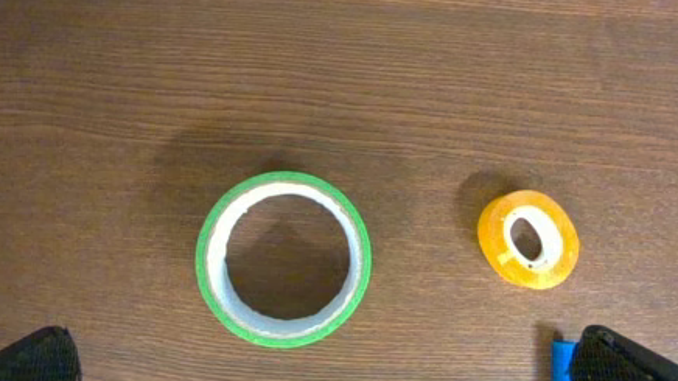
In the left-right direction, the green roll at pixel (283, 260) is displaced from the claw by 2.8 cm to the left.
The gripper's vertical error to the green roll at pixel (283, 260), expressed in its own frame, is 11.1 cm down.
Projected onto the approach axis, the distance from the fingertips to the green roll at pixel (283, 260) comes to 18.2 cm.
